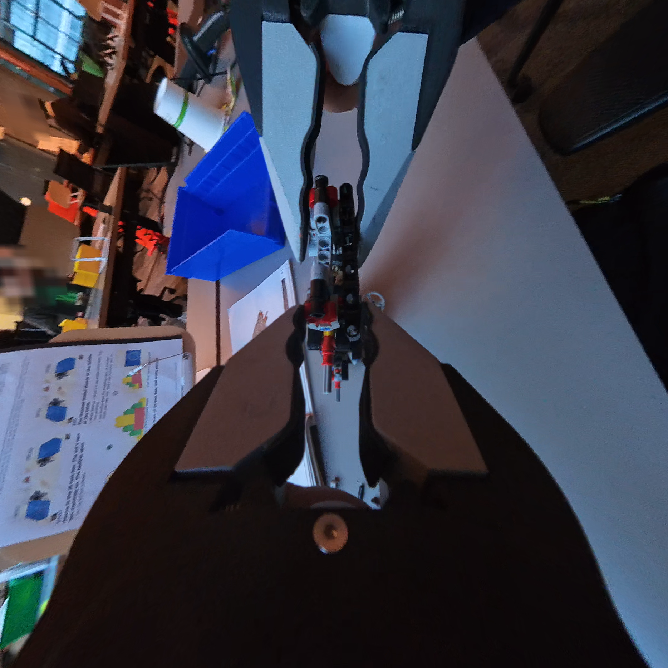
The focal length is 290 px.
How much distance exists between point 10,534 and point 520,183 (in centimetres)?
72.8

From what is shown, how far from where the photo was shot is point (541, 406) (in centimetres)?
22.6

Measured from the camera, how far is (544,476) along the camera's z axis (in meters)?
0.062

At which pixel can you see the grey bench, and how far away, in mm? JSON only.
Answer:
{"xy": [492, 323], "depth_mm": 259}

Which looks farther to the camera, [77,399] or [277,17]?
[77,399]

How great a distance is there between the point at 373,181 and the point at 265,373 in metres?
0.112

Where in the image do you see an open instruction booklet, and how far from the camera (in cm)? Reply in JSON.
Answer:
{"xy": [265, 309], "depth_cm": 50.7}

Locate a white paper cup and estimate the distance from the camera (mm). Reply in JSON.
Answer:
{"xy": [187, 112], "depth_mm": 562}

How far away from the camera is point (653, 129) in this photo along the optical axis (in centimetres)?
71.8

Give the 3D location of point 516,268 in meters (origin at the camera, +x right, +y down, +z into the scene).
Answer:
(0.162, -0.058, 0.254)

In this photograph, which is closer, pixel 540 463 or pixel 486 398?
pixel 540 463

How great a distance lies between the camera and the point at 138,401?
491 mm

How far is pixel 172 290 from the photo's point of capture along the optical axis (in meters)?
2.796

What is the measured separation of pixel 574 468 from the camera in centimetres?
20.8

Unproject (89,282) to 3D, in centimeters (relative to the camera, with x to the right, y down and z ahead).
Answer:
(-144.2, -30.7, 170.7)

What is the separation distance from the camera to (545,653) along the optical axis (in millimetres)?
38

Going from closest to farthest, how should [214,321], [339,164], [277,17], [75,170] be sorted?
[277,17], [339,164], [214,321], [75,170]

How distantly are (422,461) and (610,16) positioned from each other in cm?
139.3

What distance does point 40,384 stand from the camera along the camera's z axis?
465 mm

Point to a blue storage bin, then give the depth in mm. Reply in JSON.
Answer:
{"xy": [228, 219], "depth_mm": 675}

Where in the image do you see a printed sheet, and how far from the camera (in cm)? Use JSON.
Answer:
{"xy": [83, 431], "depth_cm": 45.3}

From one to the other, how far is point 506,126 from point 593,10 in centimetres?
108.9
